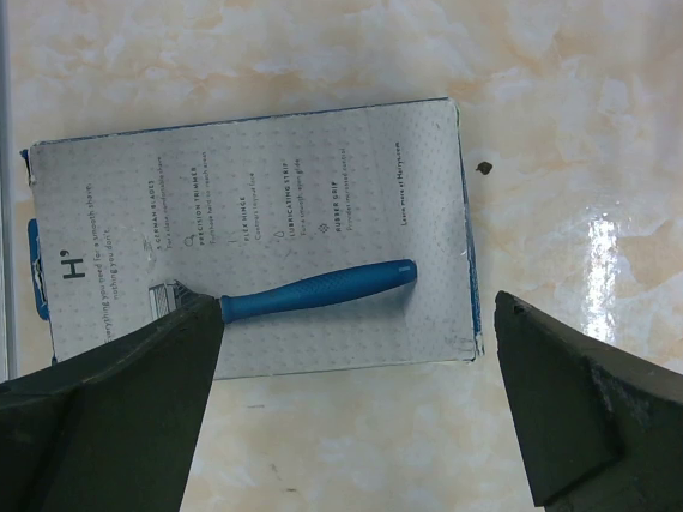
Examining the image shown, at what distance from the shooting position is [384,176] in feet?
0.644

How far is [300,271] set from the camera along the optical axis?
20.2 centimetres

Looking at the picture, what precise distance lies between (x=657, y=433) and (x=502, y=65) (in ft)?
0.646

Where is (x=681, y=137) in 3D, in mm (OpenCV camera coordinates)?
(163, -57, 217)

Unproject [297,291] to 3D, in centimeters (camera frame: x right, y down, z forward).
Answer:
(-1.9, 1.5, 20.2)

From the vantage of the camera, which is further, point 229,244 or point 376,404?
point 376,404

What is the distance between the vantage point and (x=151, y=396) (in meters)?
0.103

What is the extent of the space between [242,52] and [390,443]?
0.689ft

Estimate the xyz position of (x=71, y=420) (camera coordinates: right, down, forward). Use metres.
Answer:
(-0.043, 0.026, 0.075)

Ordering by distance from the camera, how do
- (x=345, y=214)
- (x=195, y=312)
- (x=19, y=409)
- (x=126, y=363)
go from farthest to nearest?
(x=345, y=214) > (x=195, y=312) > (x=126, y=363) > (x=19, y=409)

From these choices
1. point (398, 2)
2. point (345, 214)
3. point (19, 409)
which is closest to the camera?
point (19, 409)

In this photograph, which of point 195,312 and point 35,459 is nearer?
point 35,459

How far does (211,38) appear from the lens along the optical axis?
22.9 cm

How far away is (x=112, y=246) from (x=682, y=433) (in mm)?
209

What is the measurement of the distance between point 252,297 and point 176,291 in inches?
1.34

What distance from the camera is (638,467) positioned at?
7.0cm

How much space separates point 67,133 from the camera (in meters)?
0.238

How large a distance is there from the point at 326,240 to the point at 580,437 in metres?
0.130

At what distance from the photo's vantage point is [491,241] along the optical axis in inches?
8.98

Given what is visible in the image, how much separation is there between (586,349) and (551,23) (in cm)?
18.5

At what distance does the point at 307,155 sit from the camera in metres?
0.198

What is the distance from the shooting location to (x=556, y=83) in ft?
0.719

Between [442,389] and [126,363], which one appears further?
[442,389]
